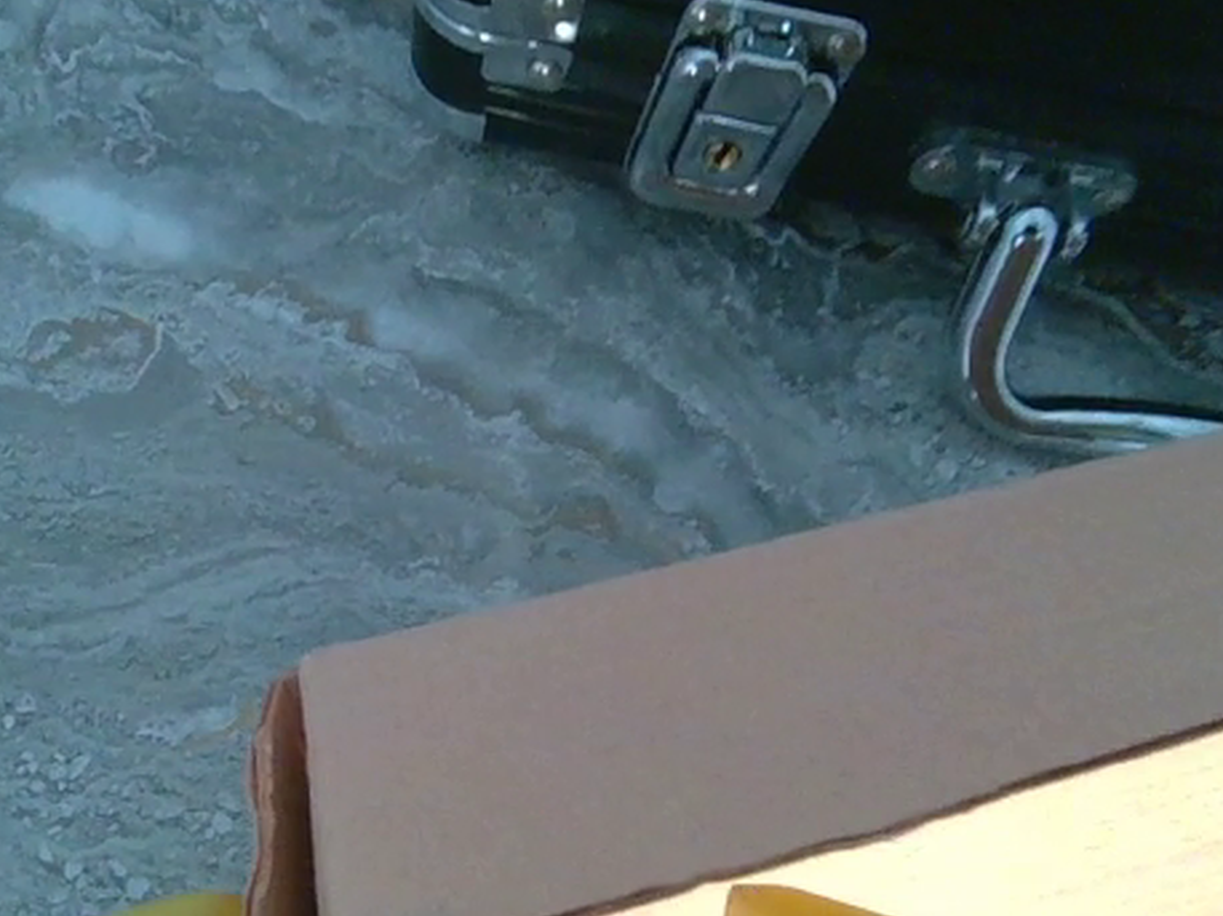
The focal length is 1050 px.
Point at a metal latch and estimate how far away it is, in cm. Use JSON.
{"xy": [754, 73], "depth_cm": 15.0}
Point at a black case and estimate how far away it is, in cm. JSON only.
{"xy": [1090, 70], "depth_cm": 15.0}
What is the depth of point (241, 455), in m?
0.172
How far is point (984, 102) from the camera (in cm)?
15.7
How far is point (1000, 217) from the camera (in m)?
0.165
